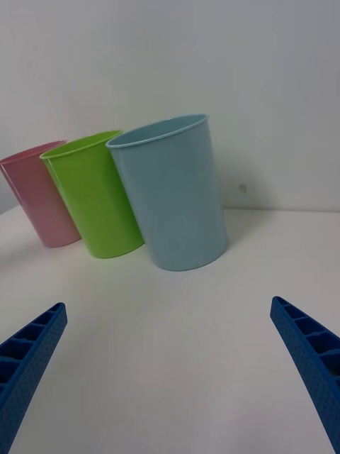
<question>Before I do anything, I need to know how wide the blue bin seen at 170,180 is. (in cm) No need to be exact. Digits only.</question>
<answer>14</answer>
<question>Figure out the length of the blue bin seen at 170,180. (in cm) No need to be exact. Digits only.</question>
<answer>27</answer>
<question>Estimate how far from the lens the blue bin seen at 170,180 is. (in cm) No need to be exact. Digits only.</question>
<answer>39</answer>
